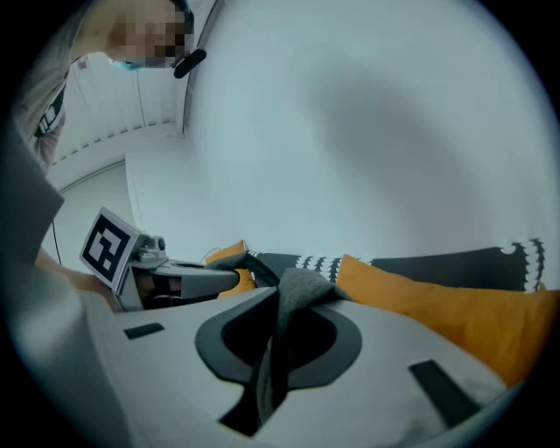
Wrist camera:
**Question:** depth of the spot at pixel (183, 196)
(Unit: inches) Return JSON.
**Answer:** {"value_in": 62.8}

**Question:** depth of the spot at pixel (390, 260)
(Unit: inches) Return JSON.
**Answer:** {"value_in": 11.8}

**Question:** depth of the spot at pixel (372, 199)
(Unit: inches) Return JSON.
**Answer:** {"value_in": 12.4}

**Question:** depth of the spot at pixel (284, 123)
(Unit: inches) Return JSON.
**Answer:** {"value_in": 16.9}

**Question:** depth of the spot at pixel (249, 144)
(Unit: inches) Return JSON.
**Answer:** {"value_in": 24.5}

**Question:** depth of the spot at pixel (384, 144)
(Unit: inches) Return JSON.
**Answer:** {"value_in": 9.6}

